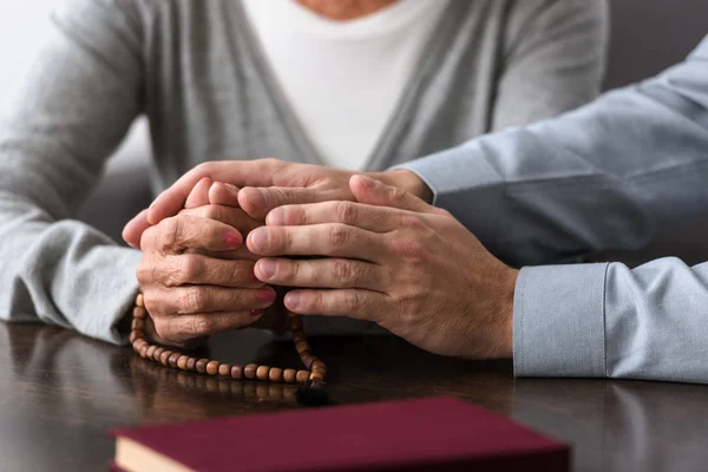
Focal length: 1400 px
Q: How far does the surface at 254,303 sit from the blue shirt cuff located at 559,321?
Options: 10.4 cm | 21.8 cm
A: 21.8 cm
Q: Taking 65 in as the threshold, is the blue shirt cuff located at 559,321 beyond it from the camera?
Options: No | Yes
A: No
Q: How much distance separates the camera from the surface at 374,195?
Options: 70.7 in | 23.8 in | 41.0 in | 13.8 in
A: 41.0 in
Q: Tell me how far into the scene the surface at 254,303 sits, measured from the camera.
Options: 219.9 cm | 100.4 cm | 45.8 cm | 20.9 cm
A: 100.4 cm
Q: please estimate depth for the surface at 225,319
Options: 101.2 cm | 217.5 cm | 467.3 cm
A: 101.2 cm
